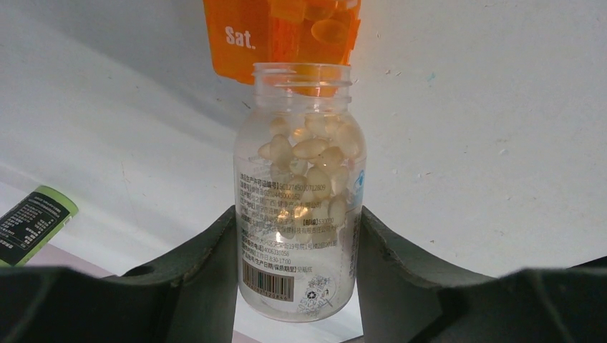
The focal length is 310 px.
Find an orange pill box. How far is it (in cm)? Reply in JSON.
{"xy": [262, 30], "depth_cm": 11.5}
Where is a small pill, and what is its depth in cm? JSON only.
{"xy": [308, 149], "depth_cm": 9.8}
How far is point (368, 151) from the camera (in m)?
0.171
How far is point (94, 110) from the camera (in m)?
0.222
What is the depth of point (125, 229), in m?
0.372
